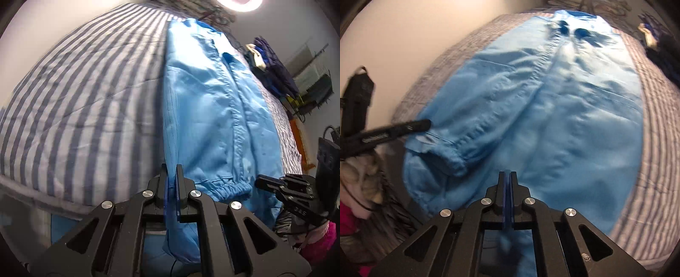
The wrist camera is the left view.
Checking: how far is the spot at pixel (x=99, y=115) from my camera right now? Round it.
13 centimeters, roughly.

Checking: how far is the striped bed seen at (x=84, y=102) from my camera right now? Round it.
13 centimeters, roughly.

Checking: how far is the spot at pixel (x=71, y=175) from my camera right now? Round it.
10 centimeters, roughly.

